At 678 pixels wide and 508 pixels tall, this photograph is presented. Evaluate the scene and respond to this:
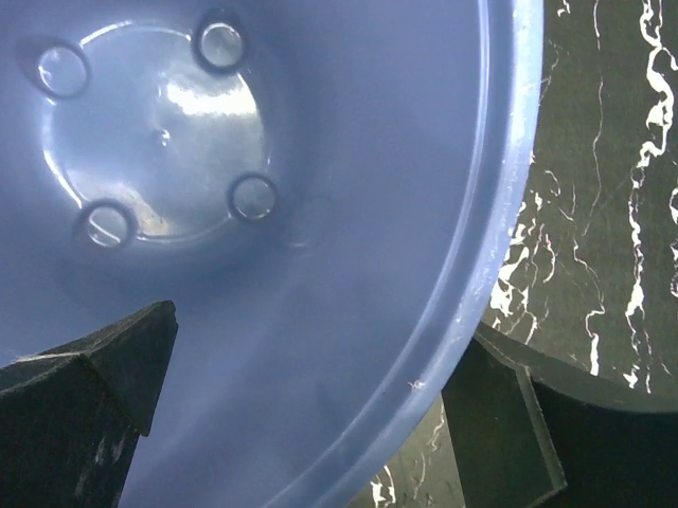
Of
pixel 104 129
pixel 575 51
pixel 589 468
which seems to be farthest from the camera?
pixel 575 51

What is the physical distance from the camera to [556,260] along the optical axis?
39.2 centimetres

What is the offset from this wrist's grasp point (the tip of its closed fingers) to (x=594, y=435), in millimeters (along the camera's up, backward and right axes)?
(-5, 86, 47)

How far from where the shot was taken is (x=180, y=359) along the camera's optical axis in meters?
0.15

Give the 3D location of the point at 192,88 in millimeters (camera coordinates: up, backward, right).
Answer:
(76, -207, -67)

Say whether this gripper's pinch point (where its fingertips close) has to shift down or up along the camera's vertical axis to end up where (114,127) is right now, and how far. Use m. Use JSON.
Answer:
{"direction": "up", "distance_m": 0.076}

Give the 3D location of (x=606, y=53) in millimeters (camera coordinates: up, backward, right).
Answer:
(166, -386, 221)

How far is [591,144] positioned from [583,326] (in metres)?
0.15

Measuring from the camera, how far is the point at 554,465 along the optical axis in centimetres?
7.3

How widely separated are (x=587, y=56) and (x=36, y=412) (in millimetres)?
444

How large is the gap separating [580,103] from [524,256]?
0.14 meters

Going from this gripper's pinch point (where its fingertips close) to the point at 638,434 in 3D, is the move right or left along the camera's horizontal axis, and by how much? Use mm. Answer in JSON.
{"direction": "right", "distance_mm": 48}

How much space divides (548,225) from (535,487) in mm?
345

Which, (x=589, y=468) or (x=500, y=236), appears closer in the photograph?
(x=589, y=468)

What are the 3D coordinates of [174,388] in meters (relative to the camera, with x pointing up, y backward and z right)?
(-0.043, -0.142, -0.052)

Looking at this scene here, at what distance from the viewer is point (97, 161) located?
0.667 ft

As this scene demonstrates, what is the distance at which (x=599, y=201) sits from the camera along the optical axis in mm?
394

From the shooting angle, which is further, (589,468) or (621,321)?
(621,321)

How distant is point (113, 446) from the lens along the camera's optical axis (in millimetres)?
103

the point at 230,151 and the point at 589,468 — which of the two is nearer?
the point at 589,468

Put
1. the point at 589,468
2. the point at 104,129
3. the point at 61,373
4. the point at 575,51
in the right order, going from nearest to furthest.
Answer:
the point at 589,468 < the point at 61,373 < the point at 104,129 < the point at 575,51

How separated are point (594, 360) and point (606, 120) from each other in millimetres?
205

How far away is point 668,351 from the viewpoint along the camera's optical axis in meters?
0.41

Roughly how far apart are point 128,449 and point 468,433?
0.276 ft

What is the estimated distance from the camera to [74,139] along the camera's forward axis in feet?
0.66

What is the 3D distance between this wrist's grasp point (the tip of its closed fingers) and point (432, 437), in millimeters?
289

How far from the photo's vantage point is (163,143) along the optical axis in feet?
0.68
